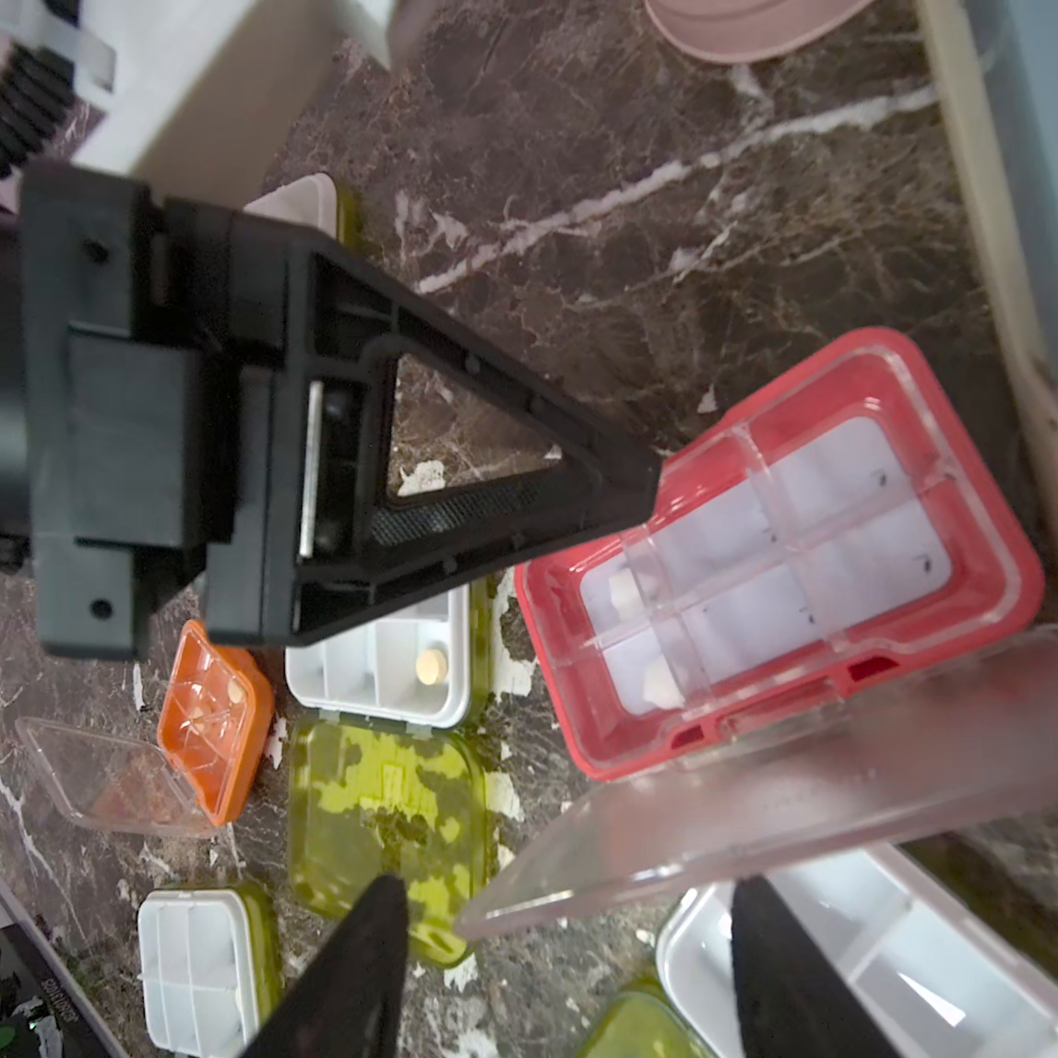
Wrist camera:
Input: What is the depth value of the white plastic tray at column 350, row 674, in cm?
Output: Estimated at 22.3 centimeters.
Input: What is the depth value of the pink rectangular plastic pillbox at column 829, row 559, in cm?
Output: Estimated at 14.7 centimeters.
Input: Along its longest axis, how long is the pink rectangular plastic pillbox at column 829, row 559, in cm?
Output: 11.3 centimeters.
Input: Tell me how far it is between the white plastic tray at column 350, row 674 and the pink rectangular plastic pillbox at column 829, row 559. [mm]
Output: Looks like 163 millimeters.
